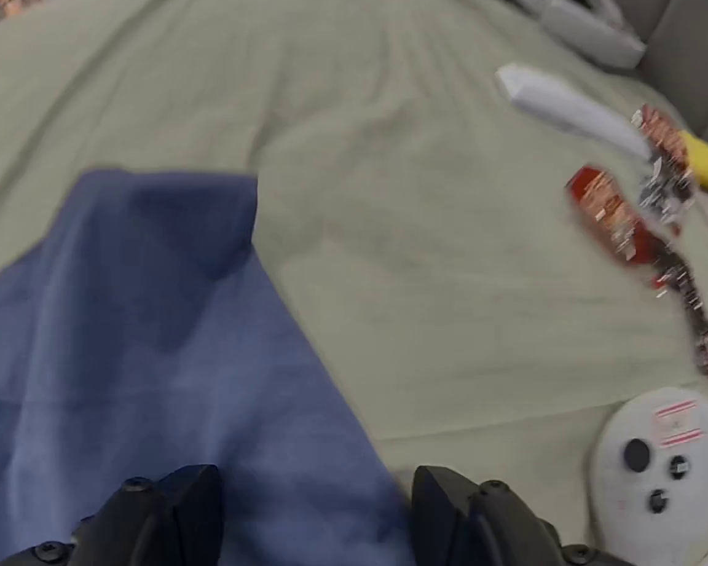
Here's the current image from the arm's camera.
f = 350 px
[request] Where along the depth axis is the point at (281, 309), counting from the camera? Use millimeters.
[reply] That's 124 millimeters.
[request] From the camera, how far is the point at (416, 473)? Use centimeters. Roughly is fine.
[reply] Depth: 10 centimeters.
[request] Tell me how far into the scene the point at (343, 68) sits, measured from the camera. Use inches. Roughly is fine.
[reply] Approximately 8 inches.
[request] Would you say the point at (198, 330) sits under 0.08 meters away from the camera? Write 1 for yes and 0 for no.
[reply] 0
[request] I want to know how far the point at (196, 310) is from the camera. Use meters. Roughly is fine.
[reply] The camera is 0.13 meters from the point at (196, 310).
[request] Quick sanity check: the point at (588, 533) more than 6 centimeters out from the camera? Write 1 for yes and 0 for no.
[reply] 1
